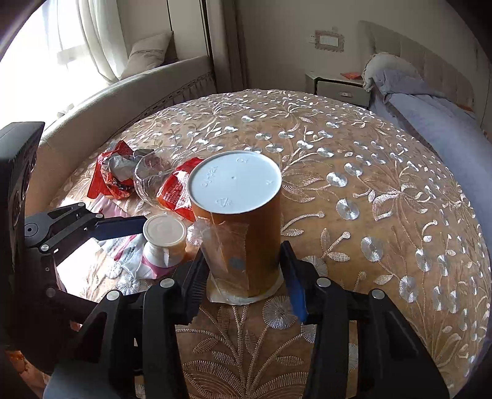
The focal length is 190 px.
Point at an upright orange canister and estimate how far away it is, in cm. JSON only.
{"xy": [243, 221], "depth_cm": 6.7}
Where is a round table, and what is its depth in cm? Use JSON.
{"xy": [369, 190], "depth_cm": 17.4}
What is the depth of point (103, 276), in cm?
13.0
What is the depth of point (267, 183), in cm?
7.2
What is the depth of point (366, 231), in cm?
14.2
